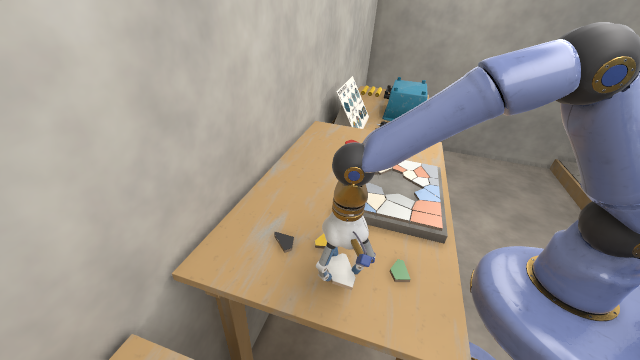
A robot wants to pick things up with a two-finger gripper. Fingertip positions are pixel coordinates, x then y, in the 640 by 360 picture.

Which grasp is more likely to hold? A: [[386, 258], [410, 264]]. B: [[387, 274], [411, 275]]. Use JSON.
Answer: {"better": "B", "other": "slips"}

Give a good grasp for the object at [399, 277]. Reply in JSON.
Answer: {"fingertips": [[386, 271], [412, 276]]}

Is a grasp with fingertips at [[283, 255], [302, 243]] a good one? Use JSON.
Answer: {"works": false, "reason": "slips"}

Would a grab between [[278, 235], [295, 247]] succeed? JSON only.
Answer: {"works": false, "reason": "finger_hits_object"}

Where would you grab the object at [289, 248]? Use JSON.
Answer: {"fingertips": [[275, 245], [297, 237]]}

